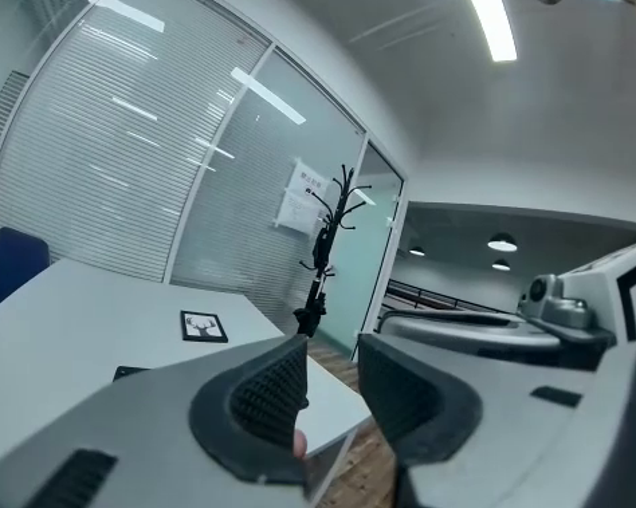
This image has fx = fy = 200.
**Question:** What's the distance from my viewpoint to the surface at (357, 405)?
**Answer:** 495 millimetres.

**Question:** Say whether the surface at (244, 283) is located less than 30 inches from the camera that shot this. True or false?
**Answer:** False.

